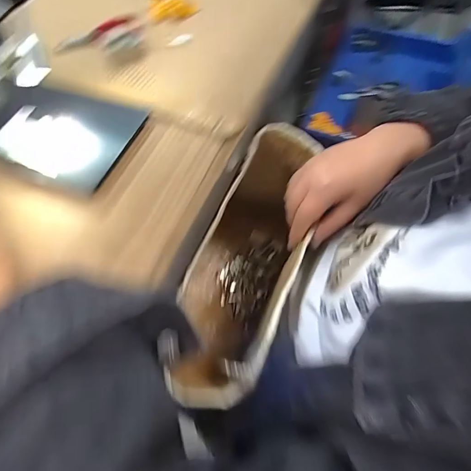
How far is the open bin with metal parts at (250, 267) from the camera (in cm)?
41.1
